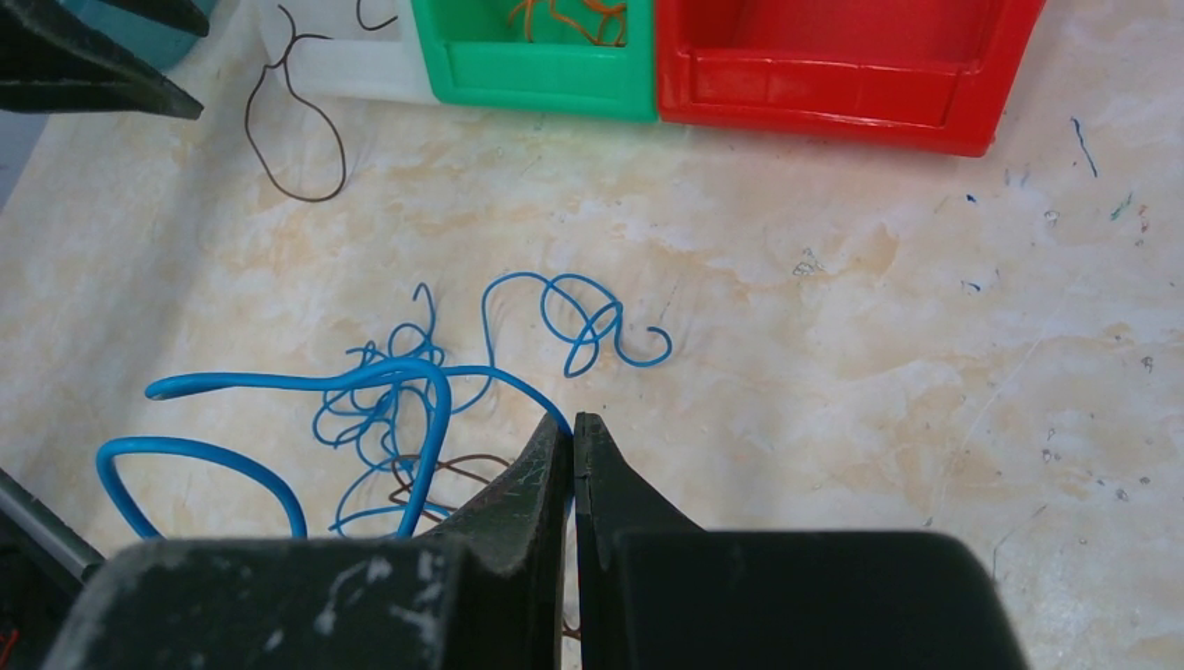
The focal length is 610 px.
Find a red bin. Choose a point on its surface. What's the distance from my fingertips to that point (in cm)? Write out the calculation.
Where the fingertips would meet: at (576, 422), depth: about 14.9 cm
Red bin: at (877, 70), depth: about 20.2 cm
Forward = object depth - fingertip depth = 20.2 - 14.9 = 5.3 cm
Right of the fingertips: about 10.0 cm
Down from the fingertips: about -11.1 cm
Total distance = sqrt(forward^2 + right^2 + down^2) = sqrt(5.3^2 + 10.0^2 + (-11.1)^2) = 15.9 cm
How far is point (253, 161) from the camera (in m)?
0.395
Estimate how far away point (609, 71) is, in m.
0.248
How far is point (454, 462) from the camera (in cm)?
27.8
